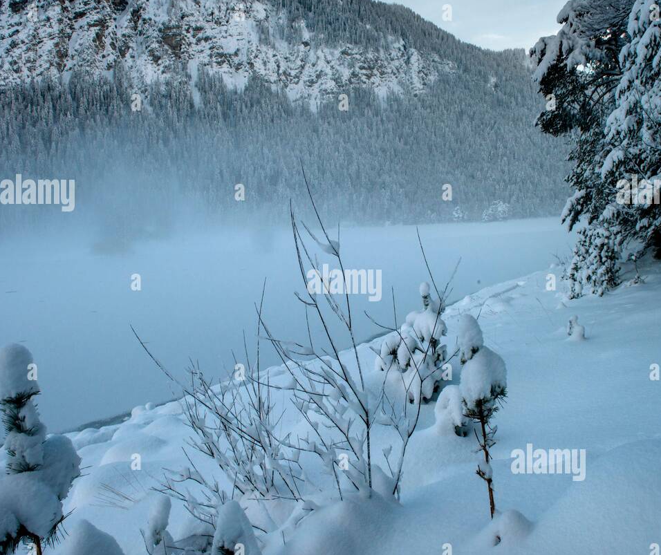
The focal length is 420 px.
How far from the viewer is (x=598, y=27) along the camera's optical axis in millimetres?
9117

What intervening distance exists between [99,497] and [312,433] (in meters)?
2.14

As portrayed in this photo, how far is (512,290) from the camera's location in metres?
14.1

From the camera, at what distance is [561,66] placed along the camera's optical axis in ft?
29.9

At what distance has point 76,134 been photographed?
76643 millimetres

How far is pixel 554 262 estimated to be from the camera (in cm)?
1995

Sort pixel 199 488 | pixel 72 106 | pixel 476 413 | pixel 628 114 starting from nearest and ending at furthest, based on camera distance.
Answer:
pixel 476 413
pixel 199 488
pixel 628 114
pixel 72 106

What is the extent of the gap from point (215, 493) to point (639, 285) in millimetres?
9446

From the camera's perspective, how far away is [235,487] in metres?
2.85

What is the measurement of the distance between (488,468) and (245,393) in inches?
281

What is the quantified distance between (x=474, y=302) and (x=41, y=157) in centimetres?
7629

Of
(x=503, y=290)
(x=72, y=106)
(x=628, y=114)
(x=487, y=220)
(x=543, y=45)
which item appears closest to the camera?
(x=628, y=114)

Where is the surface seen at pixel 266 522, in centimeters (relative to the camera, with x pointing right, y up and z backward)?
(-39, -153, -247)

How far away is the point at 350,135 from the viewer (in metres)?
75.5

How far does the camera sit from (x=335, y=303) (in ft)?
7.79

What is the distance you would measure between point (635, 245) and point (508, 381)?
8760 millimetres

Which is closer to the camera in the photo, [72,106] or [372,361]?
[372,361]

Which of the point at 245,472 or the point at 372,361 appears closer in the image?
the point at 245,472

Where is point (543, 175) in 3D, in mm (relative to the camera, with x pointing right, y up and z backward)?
(32858, 15389, -64512)

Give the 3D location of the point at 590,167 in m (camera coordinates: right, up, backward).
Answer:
(5.75, 2.38, -9.27)

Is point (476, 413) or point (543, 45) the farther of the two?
point (543, 45)

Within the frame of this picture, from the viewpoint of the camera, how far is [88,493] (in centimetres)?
400

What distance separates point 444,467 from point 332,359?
22.1 ft
